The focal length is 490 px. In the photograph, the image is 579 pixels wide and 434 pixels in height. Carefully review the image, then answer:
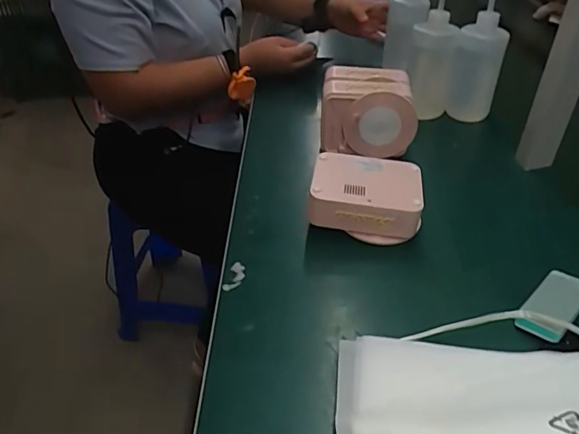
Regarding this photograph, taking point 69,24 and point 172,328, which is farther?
point 172,328

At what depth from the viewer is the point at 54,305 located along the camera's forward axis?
6.850 feet

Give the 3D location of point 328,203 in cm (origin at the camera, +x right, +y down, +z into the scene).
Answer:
(4.3, -1.5, 53.4)

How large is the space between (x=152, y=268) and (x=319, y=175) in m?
1.110

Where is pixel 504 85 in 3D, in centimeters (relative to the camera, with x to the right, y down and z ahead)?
(34.1, -21.0, 75.5)

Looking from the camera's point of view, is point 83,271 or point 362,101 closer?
point 362,101

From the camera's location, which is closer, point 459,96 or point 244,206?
point 244,206

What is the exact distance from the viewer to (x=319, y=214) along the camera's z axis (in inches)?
21.61

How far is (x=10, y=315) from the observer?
205.7 centimetres

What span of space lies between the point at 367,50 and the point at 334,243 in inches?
22.74

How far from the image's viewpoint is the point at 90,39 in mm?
801

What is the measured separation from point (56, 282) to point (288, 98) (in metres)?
1.582

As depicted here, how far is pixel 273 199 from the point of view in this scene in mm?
628

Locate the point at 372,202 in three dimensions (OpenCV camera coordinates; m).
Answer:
(0.091, -0.016, 0.530)

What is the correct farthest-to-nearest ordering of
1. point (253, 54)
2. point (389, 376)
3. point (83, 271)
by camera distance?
1. point (83, 271)
2. point (253, 54)
3. point (389, 376)

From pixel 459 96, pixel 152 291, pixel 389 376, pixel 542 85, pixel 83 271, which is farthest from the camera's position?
pixel 83 271

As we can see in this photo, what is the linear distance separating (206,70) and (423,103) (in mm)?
391

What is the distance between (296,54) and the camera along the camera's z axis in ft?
2.905

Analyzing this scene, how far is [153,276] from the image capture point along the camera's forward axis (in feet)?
5.046

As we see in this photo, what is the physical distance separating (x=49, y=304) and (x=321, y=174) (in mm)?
1869

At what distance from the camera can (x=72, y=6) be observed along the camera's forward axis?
2.572 ft

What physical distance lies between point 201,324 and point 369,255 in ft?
2.603

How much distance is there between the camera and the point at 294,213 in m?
0.590
